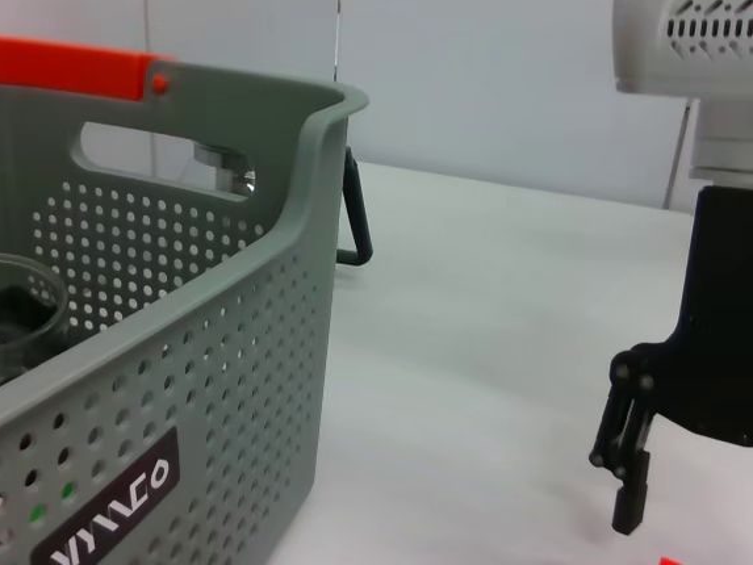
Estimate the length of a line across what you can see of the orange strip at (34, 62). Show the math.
Actual size ≈ 2.4 cm
Opposite edges: (33, 88), (35, 40)
Apparent size = sqrt((35 - 33)^2 + (88 - 40)^2) = 48 px
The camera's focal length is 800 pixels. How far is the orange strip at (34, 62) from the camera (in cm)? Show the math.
Depth = focal length * actual size / apparent size = 800 * 2.4 / 48 = 40.0 cm
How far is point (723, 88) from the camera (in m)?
0.263
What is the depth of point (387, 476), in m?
0.405
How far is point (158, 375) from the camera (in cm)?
22.8
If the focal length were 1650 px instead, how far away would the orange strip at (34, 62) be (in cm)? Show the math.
Depth = focal length * actual size / apparent size = 1650 * 2.4 / 48 = 82.5 cm
